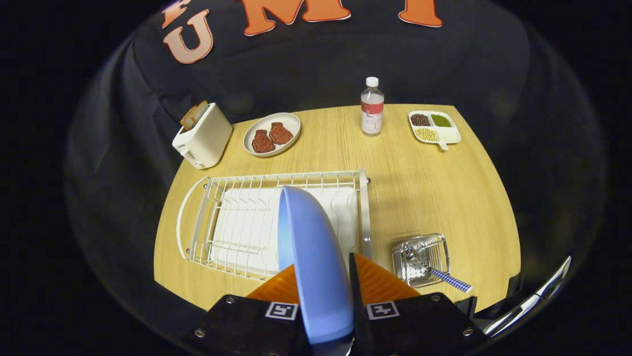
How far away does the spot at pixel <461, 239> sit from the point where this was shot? 11 inches
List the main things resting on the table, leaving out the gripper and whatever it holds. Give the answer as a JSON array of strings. ["toaster", "plate with two brown pieces of food", "bottle", "divided dish", "dish rack", "shiny metal item", "utensil with a blue-and-white checked handle"]
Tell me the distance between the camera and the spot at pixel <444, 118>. 18 inches
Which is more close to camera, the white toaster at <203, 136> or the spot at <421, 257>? the spot at <421, 257>
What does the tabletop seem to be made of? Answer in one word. Wood
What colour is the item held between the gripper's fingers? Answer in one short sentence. The held item is blue.
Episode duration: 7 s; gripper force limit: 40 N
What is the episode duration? 7 seconds
